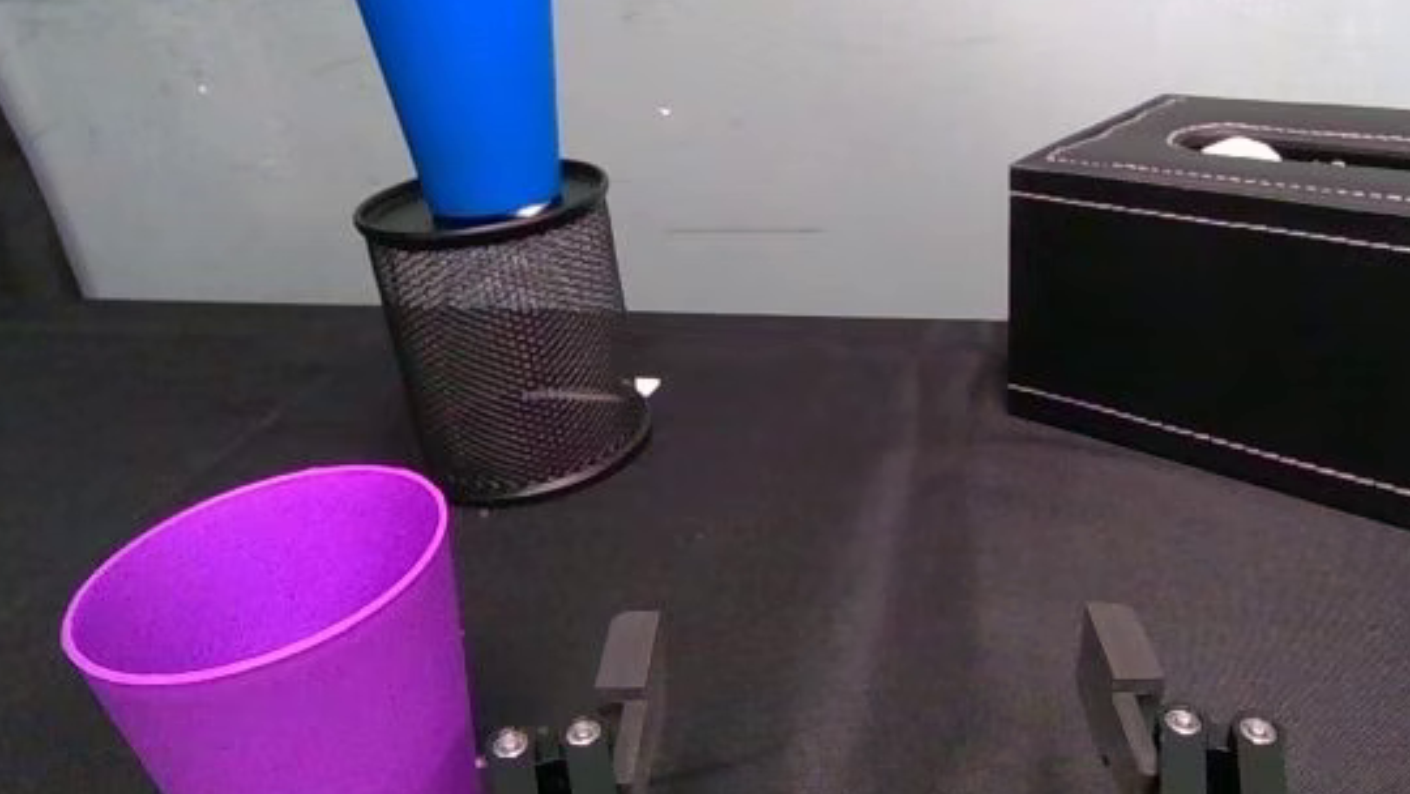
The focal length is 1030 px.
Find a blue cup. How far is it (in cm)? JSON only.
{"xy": [471, 74], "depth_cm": 31.2}
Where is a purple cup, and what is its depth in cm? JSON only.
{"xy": [291, 690], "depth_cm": 15.8}
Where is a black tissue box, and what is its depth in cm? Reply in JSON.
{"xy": [1325, 322], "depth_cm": 29.8}
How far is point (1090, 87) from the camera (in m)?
0.671
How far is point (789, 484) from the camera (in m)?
0.351
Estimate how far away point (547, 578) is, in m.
0.312
